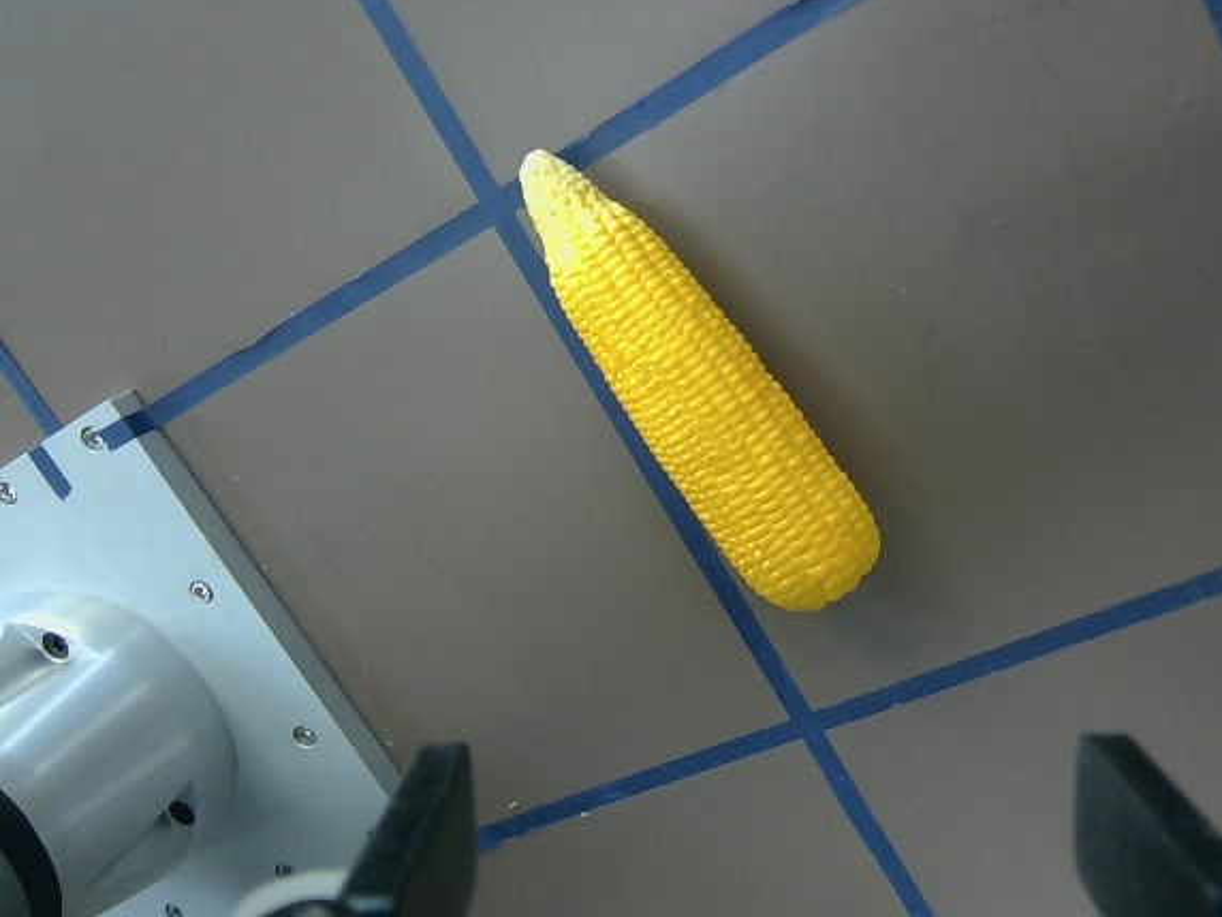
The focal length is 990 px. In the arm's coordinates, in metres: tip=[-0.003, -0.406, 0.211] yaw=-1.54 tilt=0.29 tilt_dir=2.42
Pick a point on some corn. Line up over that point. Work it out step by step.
Corn: at (791, 522)
Spot straight below the gripper: (838, 386)
Offset right in the image ~ -0.012 m
Offset up in the image ~ -0.034 m
Image right, in the arm's axes = (cos(yaw), sin(yaw)) = (cos(-1.54), sin(-1.54)) = (0.031, -1.000)
Image up, in the arm's axes = (-sin(yaw), cos(yaw)) = (1.000, 0.031)
Move = offset right * image right + offset up * image up = -0.012 * (0.031, -1.000) + (-0.034) * (1.000, 0.031) = (-0.034, 0.011) m
New position = tip + move = (-0.003, -0.406) + (-0.034, 0.011) = (-0.037, -0.395) m
Distance to move = sqrt((-0.034)**2 + 0.011**2) = 0.036 m
Lined up before the move (within 0.02 m)? 0.036 >= 0.02, so no
